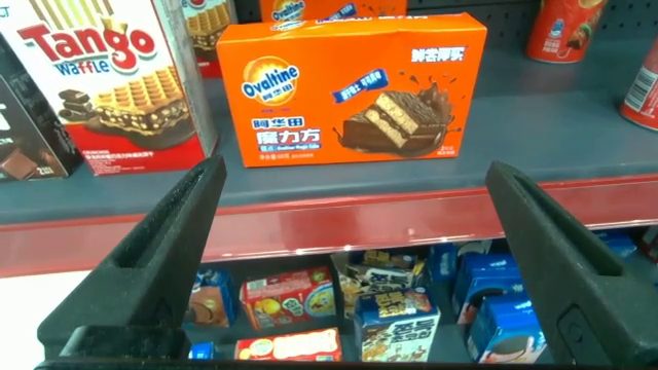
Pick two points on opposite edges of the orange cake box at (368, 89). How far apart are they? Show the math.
Actual size ≈ 17.4 cm
Edge pixels: (227, 96), (474, 84)
Size in the image = √((474 − 227)² + (96 − 84)²) = 247 px
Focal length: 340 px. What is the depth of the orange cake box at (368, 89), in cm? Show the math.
Depth = focal length × actual size / size in the image = 340 × 17.4 / 247 = 24.0 cm
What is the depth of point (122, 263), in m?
0.079
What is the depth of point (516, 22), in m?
0.463
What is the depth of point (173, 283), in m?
0.085
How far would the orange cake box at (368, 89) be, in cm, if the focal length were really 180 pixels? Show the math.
Depth = focal length × actual size / size in the image = 180 × 17.4 / 247 = 12.7 cm
